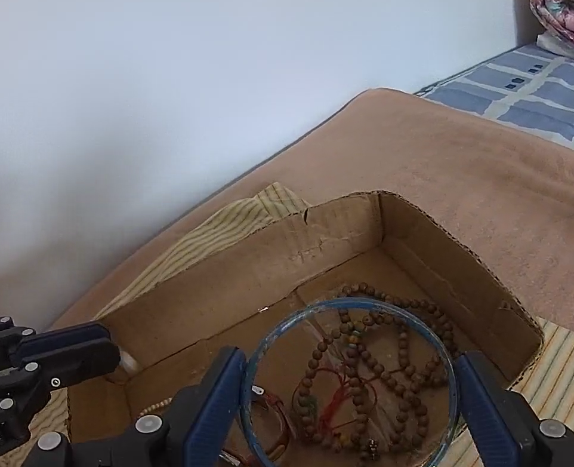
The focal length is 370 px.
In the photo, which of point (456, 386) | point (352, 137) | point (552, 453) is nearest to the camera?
point (552, 453)

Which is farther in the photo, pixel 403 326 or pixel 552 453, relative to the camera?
pixel 403 326

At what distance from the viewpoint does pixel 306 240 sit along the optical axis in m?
0.269

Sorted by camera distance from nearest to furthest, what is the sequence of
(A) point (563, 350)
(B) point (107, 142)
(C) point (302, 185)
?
(A) point (563, 350) → (B) point (107, 142) → (C) point (302, 185)

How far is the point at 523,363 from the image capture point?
161 millimetres

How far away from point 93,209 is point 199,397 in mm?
336

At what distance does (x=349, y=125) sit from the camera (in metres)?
0.475

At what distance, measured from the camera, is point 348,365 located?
0.732ft

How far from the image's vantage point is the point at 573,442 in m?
0.052

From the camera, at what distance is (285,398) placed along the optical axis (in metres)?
0.220

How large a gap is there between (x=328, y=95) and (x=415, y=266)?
32.8 cm

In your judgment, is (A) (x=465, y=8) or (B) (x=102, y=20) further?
(A) (x=465, y=8)

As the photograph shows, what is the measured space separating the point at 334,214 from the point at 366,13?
378 millimetres

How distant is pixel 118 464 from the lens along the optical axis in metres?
0.060

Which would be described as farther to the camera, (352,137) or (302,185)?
(352,137)

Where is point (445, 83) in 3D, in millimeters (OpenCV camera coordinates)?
(287, -288, 604)

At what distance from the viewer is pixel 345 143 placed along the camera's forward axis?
1.470ft

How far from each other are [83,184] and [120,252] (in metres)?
0.093

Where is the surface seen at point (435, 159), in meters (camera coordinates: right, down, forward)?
(0.166, -0.086, 0.387)

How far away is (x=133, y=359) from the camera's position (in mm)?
251

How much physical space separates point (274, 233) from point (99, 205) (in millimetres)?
223

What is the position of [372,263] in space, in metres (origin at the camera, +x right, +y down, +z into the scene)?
(0.067, 0.023, 0.281)

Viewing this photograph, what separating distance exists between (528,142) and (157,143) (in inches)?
17.29
